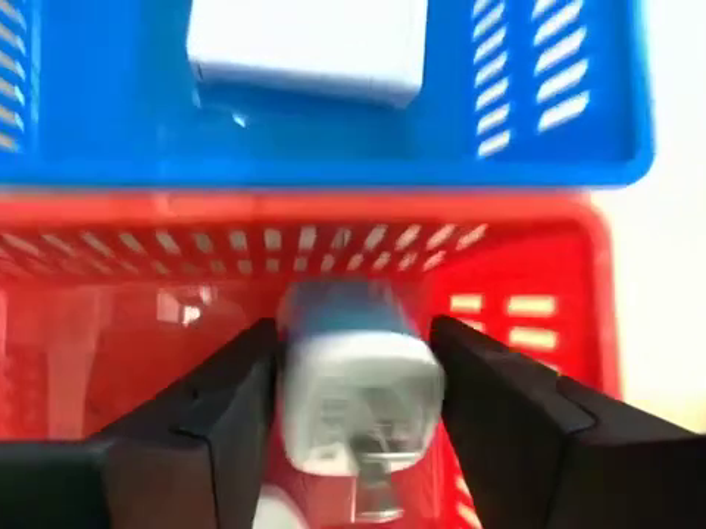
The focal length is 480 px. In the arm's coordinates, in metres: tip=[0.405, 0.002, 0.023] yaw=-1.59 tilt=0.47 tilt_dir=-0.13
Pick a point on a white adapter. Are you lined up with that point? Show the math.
White adapter: at (358, 388)
Where the gripper would land: (365, 340)
Offset right in the image ~ -0.005 m
Offset up in the image ~ -0.006 m
Image right, in the arm's axes = (cos(yaw), sin(yaw)) = (cos(-1.59), sin(-1.59)) = (-0.019, -1.000)
Image up, in the arm's axes = (-sin(yaw), cos(yaw)) = (1.000, -0.019)
Move = offset right * image right + offset up * image up = -0.005 * (-0.019, -1.000) + (-0.006) * (1.000, -0.019) = (-0.006, 0.005) m
Goal = tip + move = (0.405, 0.002) + (-0.006, 0.005) = (0.399, 0.007) m
Distance to move = sqrt((-0.006)**2 + 0.005**2) = 0.008 m
Lined up (within 0.02 m)? 0.008 < 0.02, so yes
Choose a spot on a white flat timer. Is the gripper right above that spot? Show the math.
White flat timer: at (308, 52)
Where the gripper would land: (365, 340)
Offset right in the image ~ -0.012 m
Offset up in the image ~ 0.075 m
Image right, in the arm's axes = (cos(yaw), sin(yaw)) = (cos(-1.59), sin(-1.59)) = (-0.019, -1.000)
Image up, in the arm's axes = (-sin(yaw), cos(yaw)) = (1.000, -0.019)
Move = offset right * image right + offset up * image up = -0.012 * (-0.019, -1.000) + 0.075 * (1.000, -0.019) = (0.075, 0.011) m
Goal = tip + move = (0.405, 0.002) + (0.075, 0.011) = (0.480, 0.013) m
Distance to move = sqrt(0.075**2 + 0.011**2) = 0.076 m
Lined up (within 0.02 m)? 0.076 >= 0.02, so no
